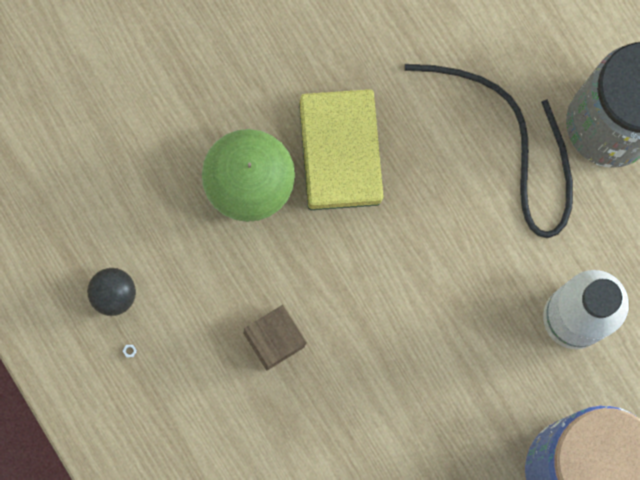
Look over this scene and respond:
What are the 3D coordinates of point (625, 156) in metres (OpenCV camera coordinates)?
(0.252, -0.069, 1.683)

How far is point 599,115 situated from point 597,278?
129mm

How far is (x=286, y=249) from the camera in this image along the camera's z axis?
170.4cm

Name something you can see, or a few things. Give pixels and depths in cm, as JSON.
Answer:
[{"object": "ball", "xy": [111, 291], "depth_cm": 164.9}, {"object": "bottle", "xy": [585, 309], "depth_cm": 160.1}]

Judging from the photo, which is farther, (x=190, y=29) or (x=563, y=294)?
(x=190, y=29)

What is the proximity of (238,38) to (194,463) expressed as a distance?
0.361 m

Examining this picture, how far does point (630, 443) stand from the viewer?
61.34 inches

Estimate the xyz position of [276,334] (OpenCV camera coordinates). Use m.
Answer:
(-0.035, 0.077, 1.654)

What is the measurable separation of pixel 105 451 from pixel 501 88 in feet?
1.482

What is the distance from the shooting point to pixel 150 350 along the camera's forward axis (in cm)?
168.3

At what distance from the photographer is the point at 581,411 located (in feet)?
5.180

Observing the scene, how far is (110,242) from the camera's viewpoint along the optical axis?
5.563 ft

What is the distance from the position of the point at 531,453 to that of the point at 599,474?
0.115 meters

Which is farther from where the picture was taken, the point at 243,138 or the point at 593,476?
the point at 243,138

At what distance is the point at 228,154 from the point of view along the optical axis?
1.647 meters

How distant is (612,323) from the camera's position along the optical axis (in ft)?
5.301

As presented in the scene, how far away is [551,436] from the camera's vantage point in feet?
5.214
